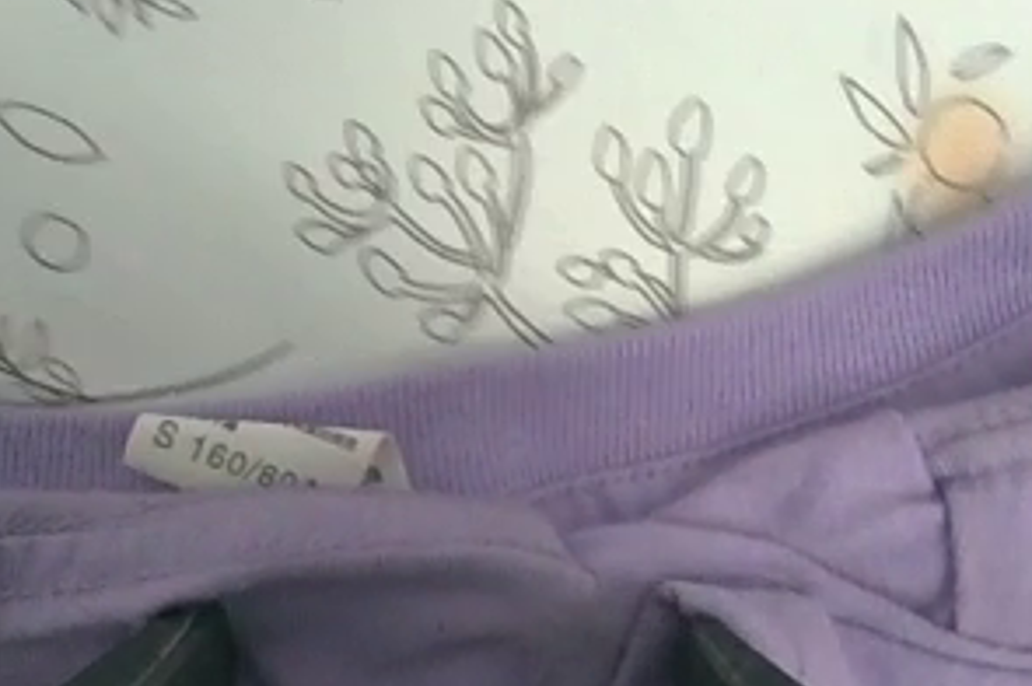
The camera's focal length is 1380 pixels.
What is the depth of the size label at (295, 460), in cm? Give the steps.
True size ≈ 2.9 cm
Edge pixels: (128, 448), (403, 468)
Apparent size = sqrt((403 - 128)^2 + (468 - 448)^2) = 276 px
Distance = focal length * true size / apparent size = 1380 * 2.9 / 276 = 14.5 cm
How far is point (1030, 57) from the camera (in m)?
0.16
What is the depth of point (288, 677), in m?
0.15
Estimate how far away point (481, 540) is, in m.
0.14
